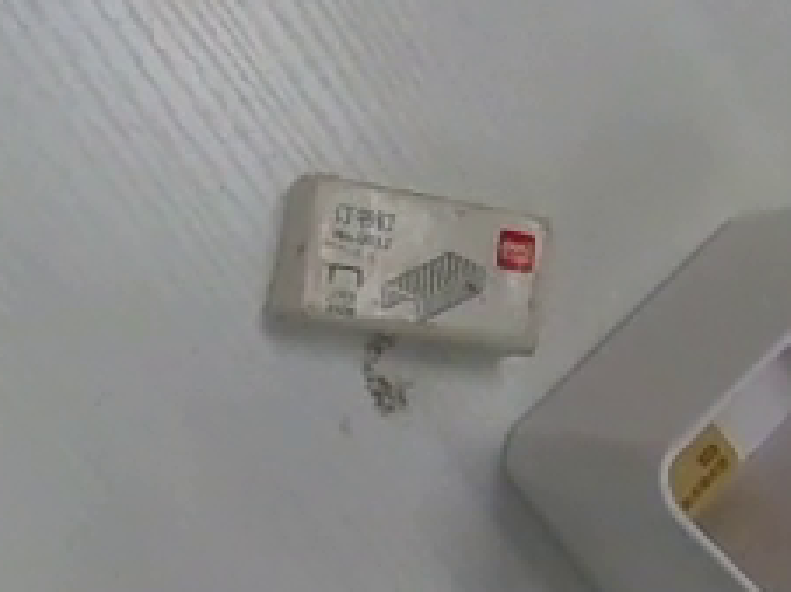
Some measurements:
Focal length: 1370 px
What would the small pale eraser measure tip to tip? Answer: 2.2 in
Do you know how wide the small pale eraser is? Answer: 1.1 in
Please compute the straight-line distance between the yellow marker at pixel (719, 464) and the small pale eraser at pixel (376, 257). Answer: 3.7 in
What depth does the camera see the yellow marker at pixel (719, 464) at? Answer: 12.2 in
